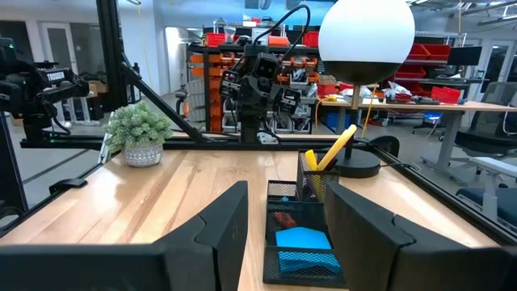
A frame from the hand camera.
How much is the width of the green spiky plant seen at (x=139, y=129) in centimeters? Looks like 9.2 cm.
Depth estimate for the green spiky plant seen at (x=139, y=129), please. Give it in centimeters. It's 56.9 cm away.
